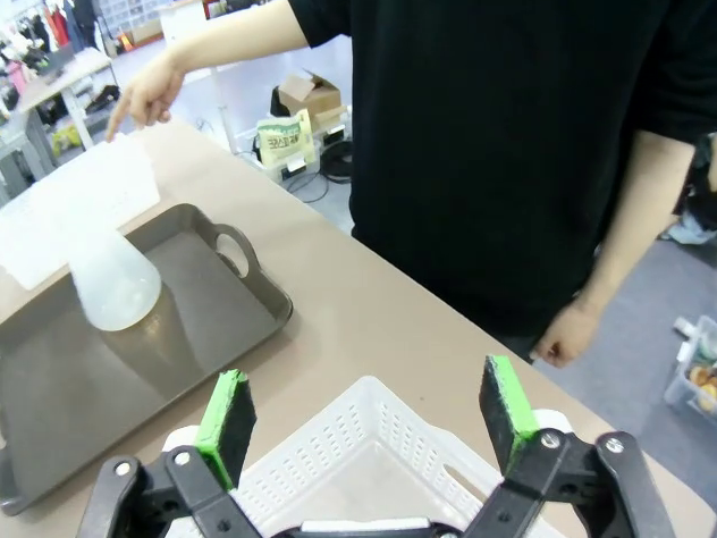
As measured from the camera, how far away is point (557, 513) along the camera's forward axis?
0.253 m

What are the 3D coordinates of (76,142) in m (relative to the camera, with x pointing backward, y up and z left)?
(-2.811, 1.097, 2.405)

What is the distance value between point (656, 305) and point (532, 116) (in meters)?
1.575

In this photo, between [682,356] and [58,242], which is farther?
[682,356]

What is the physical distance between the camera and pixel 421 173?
0.420 m

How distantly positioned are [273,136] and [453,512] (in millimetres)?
1916

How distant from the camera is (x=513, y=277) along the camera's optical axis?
0.436 m

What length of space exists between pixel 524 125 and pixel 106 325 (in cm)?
47.4

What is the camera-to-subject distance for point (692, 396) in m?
1.004

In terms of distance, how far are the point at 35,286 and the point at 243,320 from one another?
0.379 m

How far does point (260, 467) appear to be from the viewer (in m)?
0.236

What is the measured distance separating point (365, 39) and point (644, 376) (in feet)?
4.770

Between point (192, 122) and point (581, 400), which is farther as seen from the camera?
point (192, 122)

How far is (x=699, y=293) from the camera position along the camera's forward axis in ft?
4.649

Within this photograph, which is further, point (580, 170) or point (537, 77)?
point (580, 170)

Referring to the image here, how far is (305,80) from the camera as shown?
2233 mm

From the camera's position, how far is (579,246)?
401mm

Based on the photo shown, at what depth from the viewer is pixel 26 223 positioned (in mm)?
580

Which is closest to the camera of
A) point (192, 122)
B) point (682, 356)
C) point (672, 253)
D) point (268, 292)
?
point (268, 292)

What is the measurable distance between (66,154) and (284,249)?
10.828ft

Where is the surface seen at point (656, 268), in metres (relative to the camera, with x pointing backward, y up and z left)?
(-1.545, 0.012, -1.372)

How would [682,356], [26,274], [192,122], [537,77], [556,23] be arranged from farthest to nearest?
1. [192,122]
2. [682,356]
3. [26,274]
4. [537,77]
5. [556,23]

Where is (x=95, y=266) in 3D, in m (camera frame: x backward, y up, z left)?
(-0.360, 0.004, 0.268)
